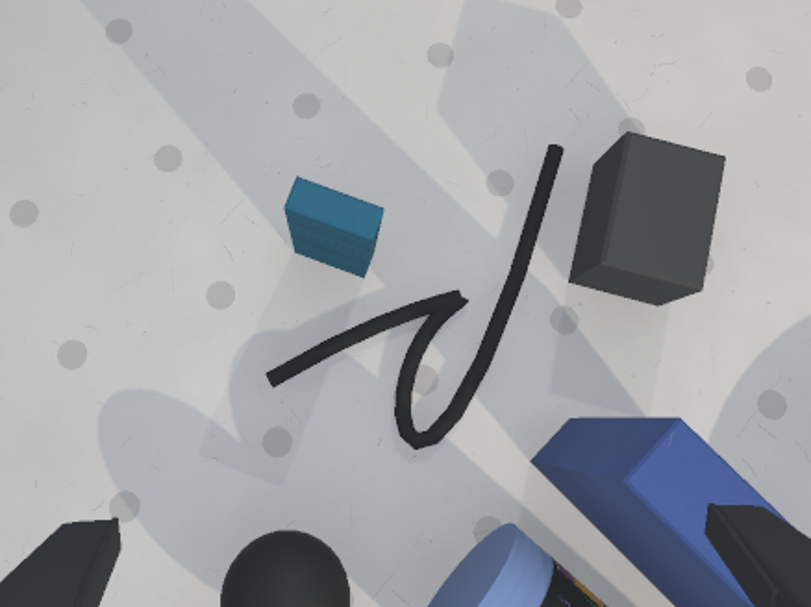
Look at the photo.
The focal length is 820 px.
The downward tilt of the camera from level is 81°.
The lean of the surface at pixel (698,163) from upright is 89°.
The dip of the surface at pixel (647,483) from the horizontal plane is 1°.
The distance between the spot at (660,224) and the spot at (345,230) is 0.11m.
